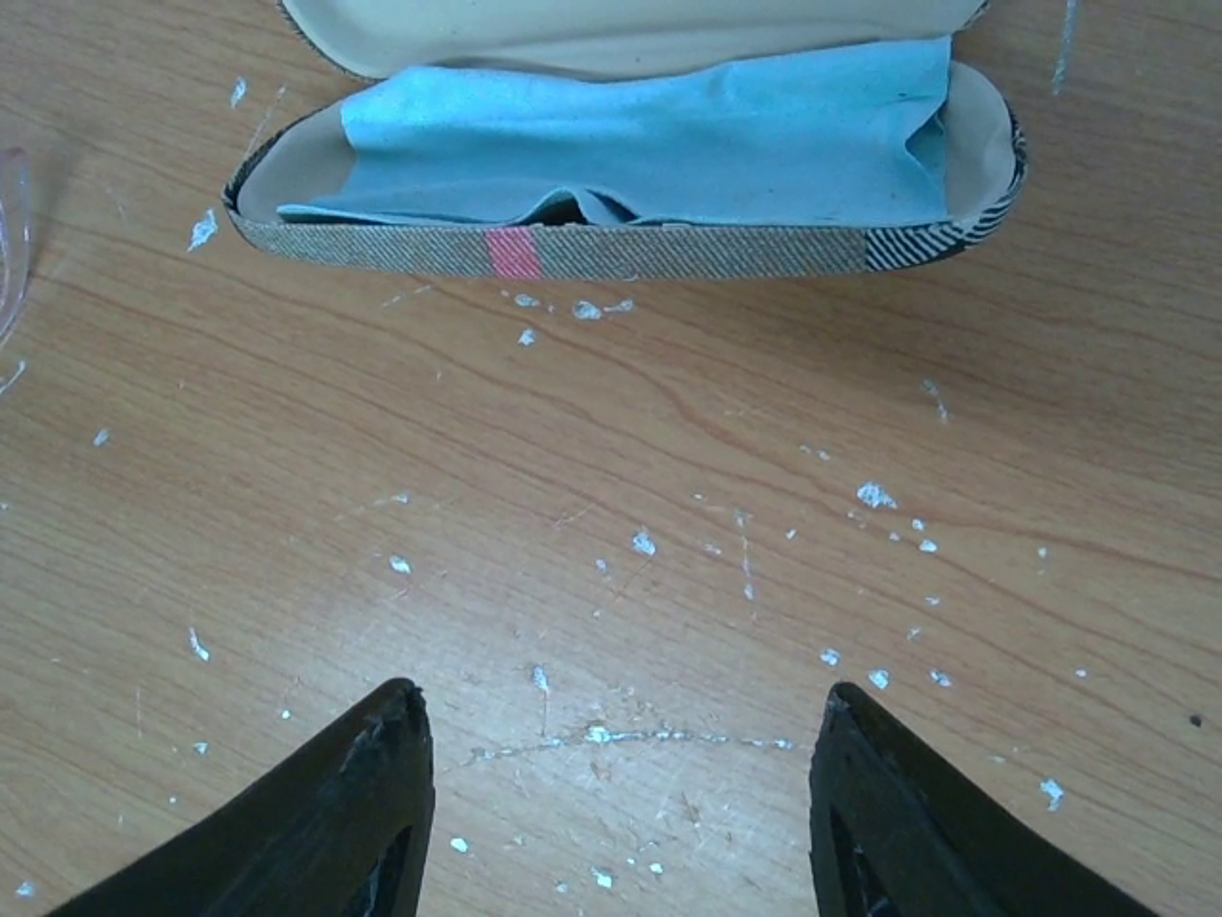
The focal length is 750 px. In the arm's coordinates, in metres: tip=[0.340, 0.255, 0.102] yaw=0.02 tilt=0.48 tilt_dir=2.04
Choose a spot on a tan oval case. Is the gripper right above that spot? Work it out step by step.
Tan oval case: at (631, 258)
Where the gripper would land: (706, 566)
Error right in the picture ≈ -0.008 m
Error up in the picture ≈ 0.066 m
Picture right, in the arm's axes = (cos(yaw), sin(yaw)) = (cos(0.02), sin(0.02)) = (1.000, 0.020)
Picture up, in the arm's axes = (-sin(yaw), cos(yaw)) = (-0.020, 1.000)
Move = error right × picture right + error up × picture up = -0.008 × (1.000, 0.020) + 0.066 × (-0.020, 1.000) = (-0.009, 0.066) m
Target = tip + move = (0.340, 0.255) + (-0.009, 0.066) = (0.331, 0.321) m
Length of the move = √((-0.009)² + 0.066²) = 0.067 m
Lined up (within 0.02 m)? 0.067 ≥ 0.02, so no
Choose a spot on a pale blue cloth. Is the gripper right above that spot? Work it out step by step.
Pale blue cloth: at (650, 134)
Where the gripper would land: (706, 566)
Error right in the picture ≈ -0.010 m
Error up in the picture ≈ 0.100 m
Picture right, in the arm's axes = (cos(yaw), sin(yaw)) = (cos(0.02), sin(0.02)) = (1.000, 0.020)
Picture up, in the arm's axes = (-sin(yaw), cos(yaw)) = (-0.020, 1.000)
Move = error right × picture right + error up × picture up = -0.010 × (1.000, 0.020) + 0.100 × (-0.020, 1.000) = (-0.012, 0.100) m
Target = tip + move = (0.340, 0.255) + (-0.012, 0.100) = (0.328, 0.355) m
Length of the move = √((-0.012)² + 0.100²) = 0.101 m
Lined up (within 0.02 m)? 0.101 ≥ 0.02, so no
